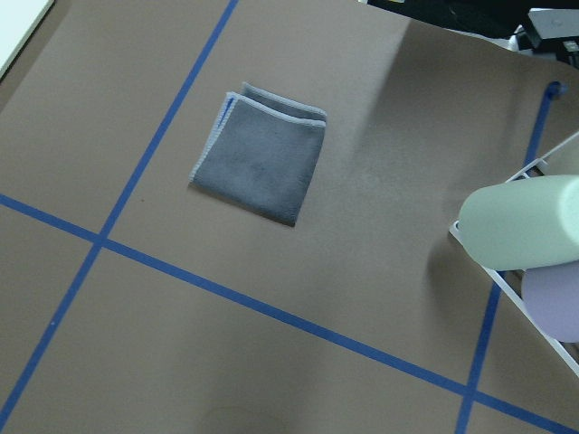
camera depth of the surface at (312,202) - 456 millimetres
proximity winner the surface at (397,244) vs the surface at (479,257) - the surface at (479,257)
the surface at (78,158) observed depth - 471 millimetres
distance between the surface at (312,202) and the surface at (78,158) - 268 millimetres
